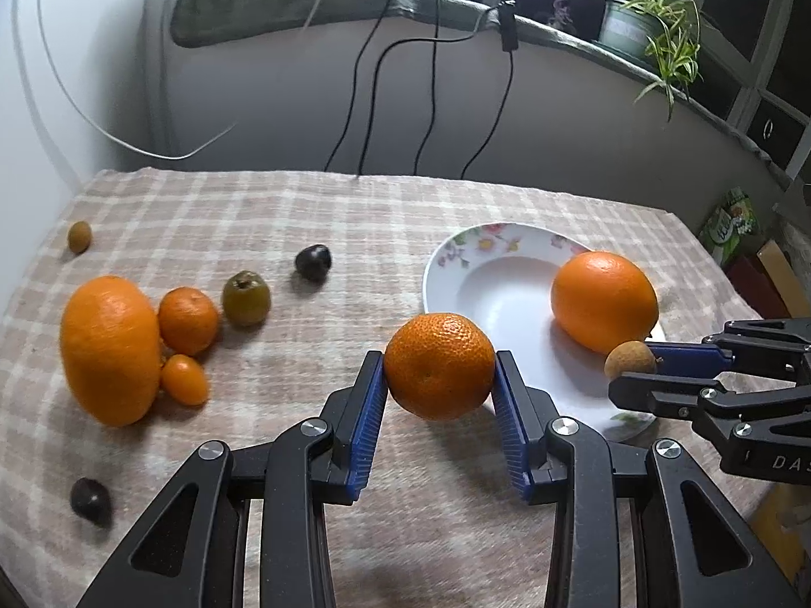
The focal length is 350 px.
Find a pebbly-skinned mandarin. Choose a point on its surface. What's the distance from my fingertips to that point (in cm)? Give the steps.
Where the fingertips would meet: pixel (439, 362), depth ≈ 13.1 cm
Pebbly-skinned mandarin: pixel (439, 365), depth ≈ 10.2 cm
Forward = object depth - fingertip depth = 10.2 - 13.1 = -2.9 cm
Right of the fingertips ≈ 0.0 cm
Down from the fingertips ≈ -0.6 cm
Distance = sqrt(forward^2 + right^2 + down^2) = sqrt((-2.9)^2 + 0.0^2 + (-0.6)^2) = 3.0 cm
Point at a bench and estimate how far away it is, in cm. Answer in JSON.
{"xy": [275, 211], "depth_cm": 26.8}
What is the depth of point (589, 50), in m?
0.408
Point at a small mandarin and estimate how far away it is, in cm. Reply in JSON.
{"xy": [188, 321], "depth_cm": 15.1}
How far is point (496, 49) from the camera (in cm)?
39.6
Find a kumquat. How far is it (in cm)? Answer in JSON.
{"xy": [185, 379], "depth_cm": 13.6}
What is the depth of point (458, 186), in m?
0.363
